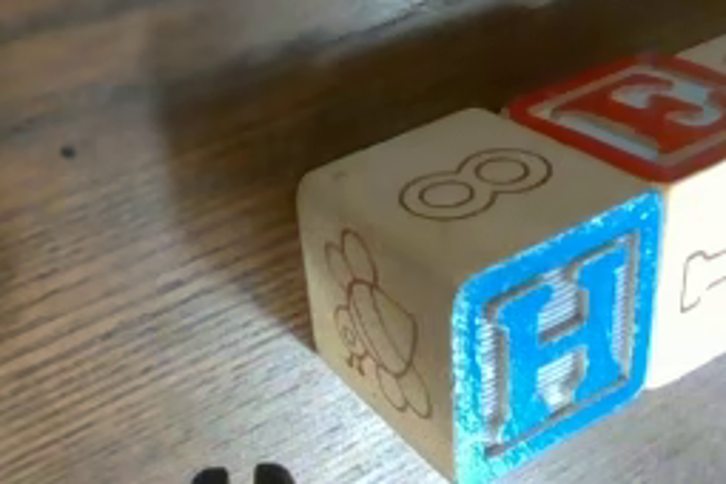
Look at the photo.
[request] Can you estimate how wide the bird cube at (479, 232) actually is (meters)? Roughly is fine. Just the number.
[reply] 0.04
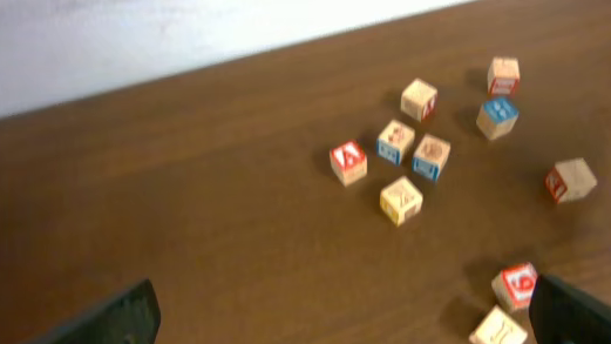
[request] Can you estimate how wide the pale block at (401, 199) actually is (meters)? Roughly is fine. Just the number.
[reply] 0.04
